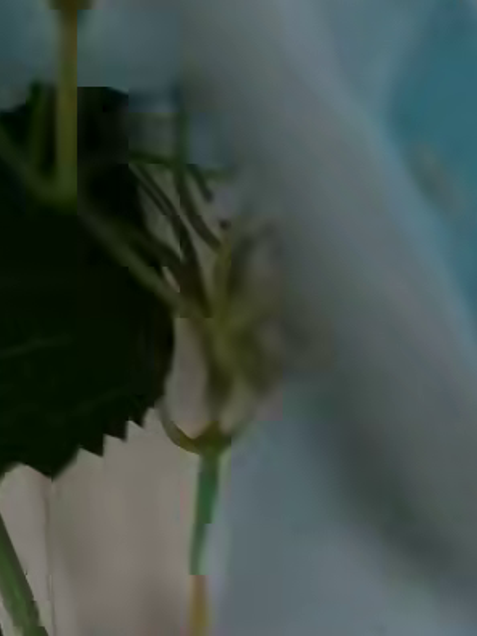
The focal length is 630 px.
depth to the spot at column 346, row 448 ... 0.129 metres
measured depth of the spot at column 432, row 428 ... 0.125 metres
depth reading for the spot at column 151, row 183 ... 0.118 metres
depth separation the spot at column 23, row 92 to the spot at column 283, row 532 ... 0.033 metres
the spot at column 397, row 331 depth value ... 0.119 metres
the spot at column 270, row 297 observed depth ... 0.117 metres
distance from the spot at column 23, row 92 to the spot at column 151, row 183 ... 0.027 metres
